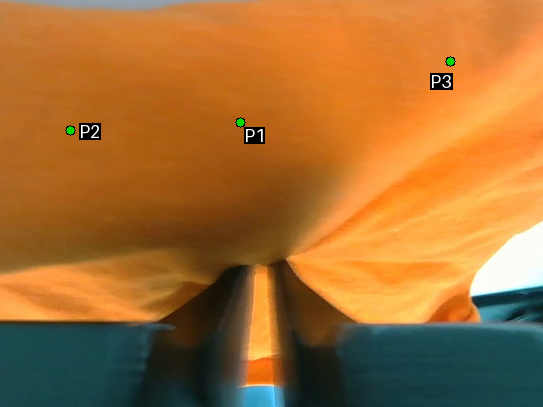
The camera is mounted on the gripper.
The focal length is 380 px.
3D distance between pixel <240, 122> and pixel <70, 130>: 1.6 inches.
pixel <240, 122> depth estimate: 3.7 inches.
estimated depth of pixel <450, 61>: 3.9 inches.
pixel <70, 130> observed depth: 3.4 inches.
